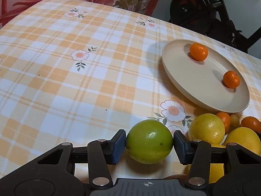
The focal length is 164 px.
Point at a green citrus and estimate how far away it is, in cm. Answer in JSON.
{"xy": [149, 144], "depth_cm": 13.5}
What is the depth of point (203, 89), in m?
0.281
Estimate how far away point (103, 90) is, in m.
0.220
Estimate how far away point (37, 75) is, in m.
0.199
